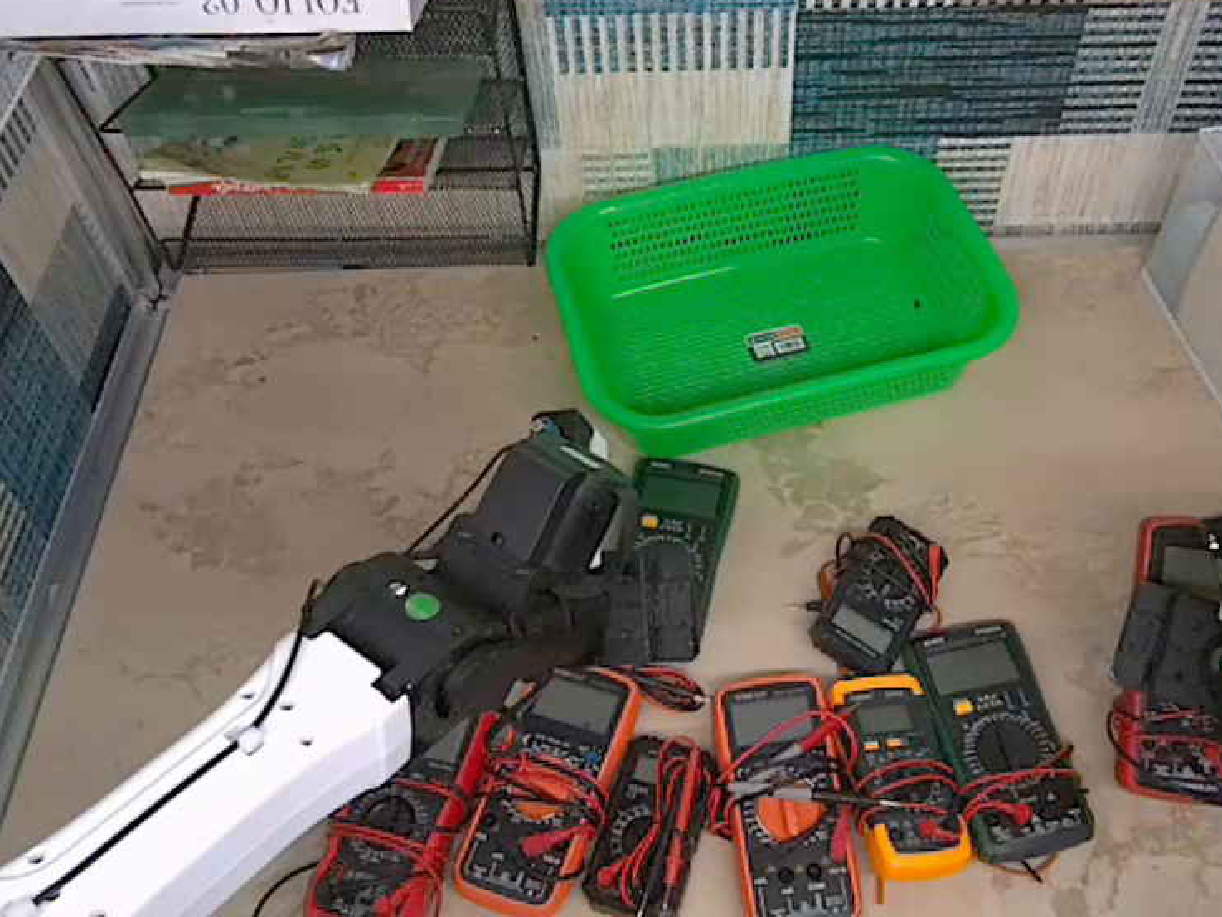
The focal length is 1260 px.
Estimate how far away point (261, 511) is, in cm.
105.3
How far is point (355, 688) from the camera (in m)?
0.520
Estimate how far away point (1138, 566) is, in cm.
85.8
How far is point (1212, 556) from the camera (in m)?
0.686
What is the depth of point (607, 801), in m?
0.860
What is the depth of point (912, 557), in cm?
96.3
